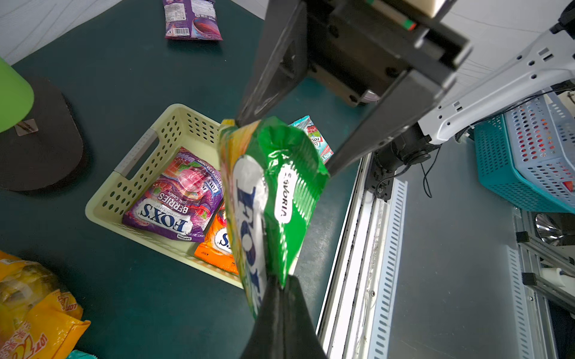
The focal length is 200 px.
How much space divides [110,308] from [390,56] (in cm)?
43.1

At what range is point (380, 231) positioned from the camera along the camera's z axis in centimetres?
45.9

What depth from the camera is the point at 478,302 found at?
1.537ft

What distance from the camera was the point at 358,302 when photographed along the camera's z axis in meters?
0.388

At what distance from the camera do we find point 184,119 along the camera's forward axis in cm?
36.7

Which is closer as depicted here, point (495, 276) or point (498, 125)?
point (495, 276)

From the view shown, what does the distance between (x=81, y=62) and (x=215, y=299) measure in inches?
20.11

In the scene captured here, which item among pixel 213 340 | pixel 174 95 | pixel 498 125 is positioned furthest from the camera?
pixel 498 125

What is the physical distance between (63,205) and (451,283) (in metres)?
0.775

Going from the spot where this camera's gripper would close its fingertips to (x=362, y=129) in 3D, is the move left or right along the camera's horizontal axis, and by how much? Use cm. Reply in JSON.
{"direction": "right", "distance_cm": 4.3}

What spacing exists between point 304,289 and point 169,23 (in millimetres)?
638

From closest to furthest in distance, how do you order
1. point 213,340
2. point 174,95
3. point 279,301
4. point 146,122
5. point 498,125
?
1. point 279,301
2. point 213,340
3. point 146,122
4. point 174,95
5. point 498,125

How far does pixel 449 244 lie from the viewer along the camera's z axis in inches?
19.78

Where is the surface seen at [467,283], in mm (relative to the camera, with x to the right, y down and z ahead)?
(436, 246, 478)

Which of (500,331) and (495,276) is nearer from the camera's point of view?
(500,331)

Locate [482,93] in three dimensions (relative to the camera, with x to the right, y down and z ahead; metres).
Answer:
(0.315, -0.119, 0.319)

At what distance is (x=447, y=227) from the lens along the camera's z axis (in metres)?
0.522

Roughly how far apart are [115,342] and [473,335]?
0.672 metres

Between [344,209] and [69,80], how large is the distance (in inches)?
24.11

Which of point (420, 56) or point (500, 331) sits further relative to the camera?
point (500, 331)

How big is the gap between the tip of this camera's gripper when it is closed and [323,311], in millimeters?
341

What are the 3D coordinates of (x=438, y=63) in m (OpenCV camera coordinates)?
(0.071, -0.048, 0.092)

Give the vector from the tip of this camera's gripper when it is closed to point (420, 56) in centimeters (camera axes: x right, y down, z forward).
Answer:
(6.4, -10.2, -0.1)

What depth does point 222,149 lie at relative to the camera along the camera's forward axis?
0.109 m

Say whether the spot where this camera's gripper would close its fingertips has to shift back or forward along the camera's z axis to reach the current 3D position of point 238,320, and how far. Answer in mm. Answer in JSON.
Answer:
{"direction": "forward", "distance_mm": 234}

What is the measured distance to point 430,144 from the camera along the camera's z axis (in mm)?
399

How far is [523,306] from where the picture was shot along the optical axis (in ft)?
1.640
